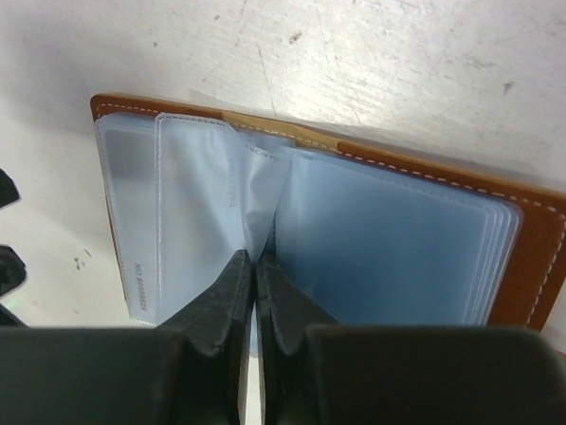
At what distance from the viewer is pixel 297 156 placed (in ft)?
0.399

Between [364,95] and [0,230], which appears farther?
[0,230]

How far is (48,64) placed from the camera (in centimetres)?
16.5

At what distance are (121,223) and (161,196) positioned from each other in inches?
1.18

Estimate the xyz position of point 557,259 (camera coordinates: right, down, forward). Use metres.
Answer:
(0.067, 0.011, 0.103)

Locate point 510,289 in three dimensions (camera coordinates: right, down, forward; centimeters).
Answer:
(5.8, 2.0, 10.8)

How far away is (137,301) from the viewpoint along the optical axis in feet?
0.611

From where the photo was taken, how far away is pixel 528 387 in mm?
32

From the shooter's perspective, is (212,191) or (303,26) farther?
(212,191)

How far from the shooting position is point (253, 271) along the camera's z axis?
0.440 feet

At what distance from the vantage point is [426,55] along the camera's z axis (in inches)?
3.95

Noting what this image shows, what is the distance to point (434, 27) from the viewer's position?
0.097 m

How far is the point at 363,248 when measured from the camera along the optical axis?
11.8 centimetres

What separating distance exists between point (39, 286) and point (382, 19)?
26.0 cm

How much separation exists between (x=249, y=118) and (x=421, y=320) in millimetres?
79

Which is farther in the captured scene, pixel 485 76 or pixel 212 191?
pixel 212 191

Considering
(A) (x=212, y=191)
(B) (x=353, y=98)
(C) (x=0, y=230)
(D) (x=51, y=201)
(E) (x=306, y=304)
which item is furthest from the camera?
(C) (x=0, y=230)

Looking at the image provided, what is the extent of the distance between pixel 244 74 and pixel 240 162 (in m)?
0.027

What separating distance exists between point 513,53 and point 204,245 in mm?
110

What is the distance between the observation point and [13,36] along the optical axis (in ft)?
0.551

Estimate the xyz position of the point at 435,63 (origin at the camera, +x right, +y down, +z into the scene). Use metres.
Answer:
(0.037, -0.036, 0.100)

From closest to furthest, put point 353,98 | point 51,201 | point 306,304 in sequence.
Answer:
1. point 306,304
2. point 353,98
3. point 51,201

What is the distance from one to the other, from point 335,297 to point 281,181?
0.040 meters
